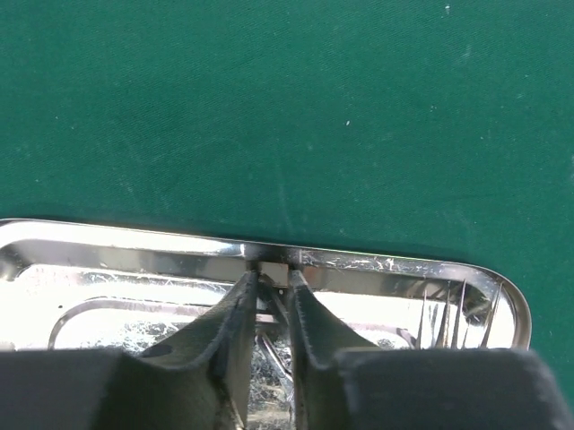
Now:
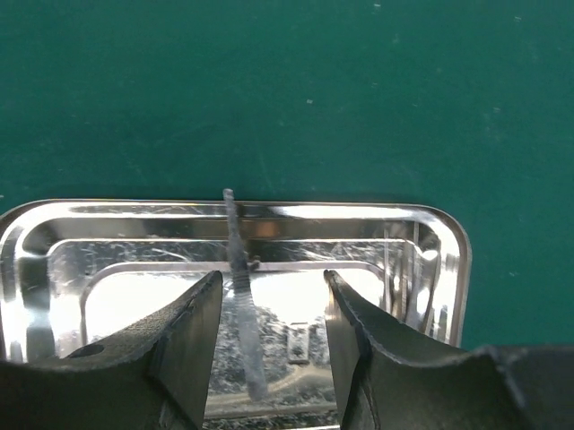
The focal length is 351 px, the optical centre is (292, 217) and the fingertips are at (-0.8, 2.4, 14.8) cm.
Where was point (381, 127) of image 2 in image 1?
[436, 162]
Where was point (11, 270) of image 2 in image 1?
out of view
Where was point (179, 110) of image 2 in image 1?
[185, 119]
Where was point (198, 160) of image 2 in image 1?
[203, 183]
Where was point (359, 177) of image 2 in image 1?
[399, 221]
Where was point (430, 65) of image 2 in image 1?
[508, 89]
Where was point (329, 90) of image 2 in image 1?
[375, 110]
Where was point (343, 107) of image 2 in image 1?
[390, 134]
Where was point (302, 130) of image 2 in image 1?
[335, 157]
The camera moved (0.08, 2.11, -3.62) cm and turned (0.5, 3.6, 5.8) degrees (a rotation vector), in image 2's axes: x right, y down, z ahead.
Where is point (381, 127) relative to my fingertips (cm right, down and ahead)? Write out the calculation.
Same point in image 1: (436, 162)
Lens distortion: small
With the camera's turn undone = (436, 162) rotated by (-0.5, -3.6, -5.8) degrees = (405, 154)
Parallax in y = 154 - 127 = 27 px
Pixels from centre = 154 - 217 = -63 px
Depth = (focal length * move down - pixels from centre * move ahead) / parallax = (351 * 2.11 - (-63) * (-3.62)) / 27 = (740.61 - 228.06) / 27 = 512.55 / 27 = 19.0 cm
Right of the camera = (x - centre x) * depth / focal length = (381 - 292) * 19.0 / 351 = 4.8 cm
Down from the camera = (y - centre y) * depth / focal length = (127 - 217) * 19.0 / 351 = -4.9 cm
From the fingertips = (right, down, depth) - fingertips = (4.8, -4.9, 19.0) - (-0.8, 2.4, 14.8) = (5.6, -7.3, 4.2) cm
Would the fingertips close on that exact spot? no
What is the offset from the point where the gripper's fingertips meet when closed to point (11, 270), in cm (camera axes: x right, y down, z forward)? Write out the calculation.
Same point in image 1: out of view, so can't triangulate
Depth by eye ≈ 17.3 cm
Right of the camera ≈ -14.1 cm
Down from the camera ≈ 2.6 cm
From the fingertips = (right, down, depth) - fingertips = (-14.1, 2.6, 17.3) - (-0.8, 2.4, 14.8) = (-13.3, 0.2, 2.5) cm
Would the fingertips close on that exact spot? no
